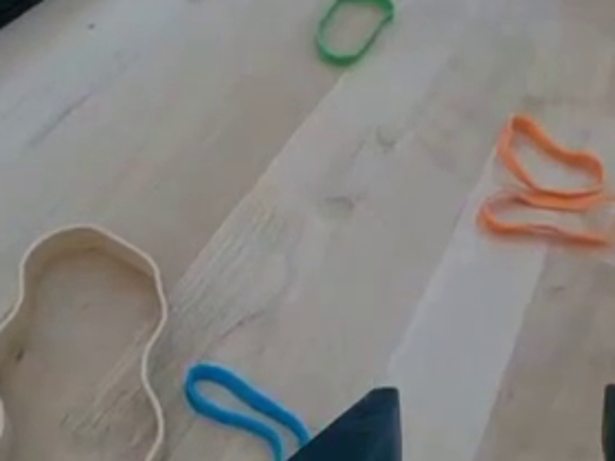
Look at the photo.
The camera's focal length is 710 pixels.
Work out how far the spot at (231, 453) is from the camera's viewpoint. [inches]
10.4
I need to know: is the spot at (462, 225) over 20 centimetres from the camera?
Yes
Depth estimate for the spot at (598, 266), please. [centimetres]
33.3
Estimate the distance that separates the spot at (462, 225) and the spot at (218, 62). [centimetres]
16.1
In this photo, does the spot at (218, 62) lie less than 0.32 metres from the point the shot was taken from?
No
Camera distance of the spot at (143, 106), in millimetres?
376
